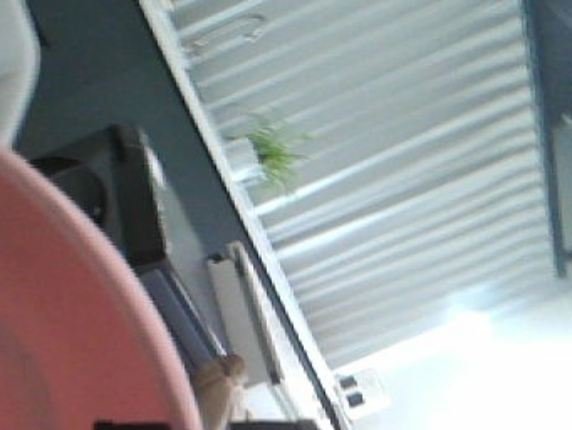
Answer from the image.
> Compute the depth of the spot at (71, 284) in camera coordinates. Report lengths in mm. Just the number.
136
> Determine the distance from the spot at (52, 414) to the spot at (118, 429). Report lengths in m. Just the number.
0.053
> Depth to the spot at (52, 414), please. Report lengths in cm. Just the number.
15.7
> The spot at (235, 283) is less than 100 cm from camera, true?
No
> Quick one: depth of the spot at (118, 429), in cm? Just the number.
11.1
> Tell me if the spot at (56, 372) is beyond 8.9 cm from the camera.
Yes
